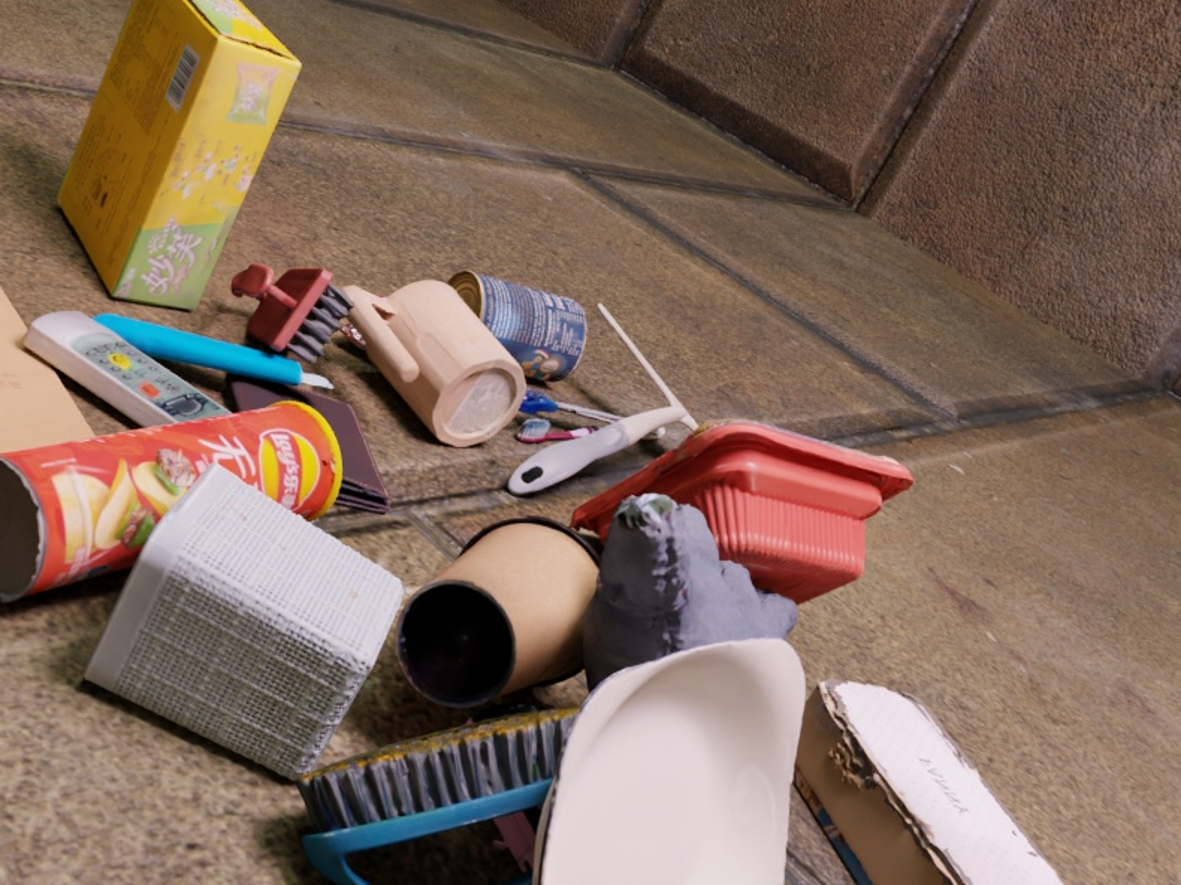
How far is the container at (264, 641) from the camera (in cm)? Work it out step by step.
Edges: (132, 566), (365, 681)
Actual span parallel to the image plane ≈ 11.9 cm
Span in the image = √((365 − 132)² + (681 − 566)²) = 260 px
Focal length ≈ 1370 px
Depth = focal length × actual span / span in the image = 1370 × 11.9 / 260 = 62.7 cm
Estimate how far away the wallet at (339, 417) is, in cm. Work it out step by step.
Edges: (229, 375), (379, 513)
Actual span parallel to the image plane ≈ 13.2 cm
Span in the image = √((379 − 229)² + (513 − 375)²) = 204 px
Depth = focal length × actual span / span in the image = 1370 × 13.2 / 204 = 88.6 cm
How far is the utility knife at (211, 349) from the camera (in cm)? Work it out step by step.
Edges: (103, 326), (331, 384)
Actual span parallel to the image plane ≈ 15.6 cm
Span in the image = √((331 − 103)² + (384 − 326)²) = 235 px
Depth = focal length × actual span / span in the image = 1370 × 15.6 / 235 = 90.9 cm
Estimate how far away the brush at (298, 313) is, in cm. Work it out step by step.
Edges: (233, 294), (344, 295)
Actual span parallel to the image plane ≈ 7.8 cm
Span in the image = √((344 − 233)² + (295 − 294)²) = 111 px
Depth = focal length × actual span / span in the image = 1370 × 7.8 / 111 = 96.3 cm
